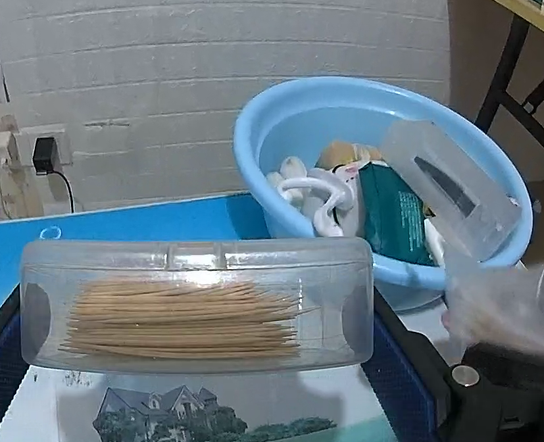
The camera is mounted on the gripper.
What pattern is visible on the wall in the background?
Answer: A painted brick or block pattern
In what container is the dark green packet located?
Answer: In the light blue basin
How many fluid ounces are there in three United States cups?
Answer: There are 24 fluid ounces in three United States cups.
Point (141, 52) and the toothpick box near (197, 306): which of them is farther from the lens?
Answer: point (141, 52)
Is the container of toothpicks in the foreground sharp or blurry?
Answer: Sharp
Give the depth of point (399, 145) relative to the camera.
Answer: 0.272 meters
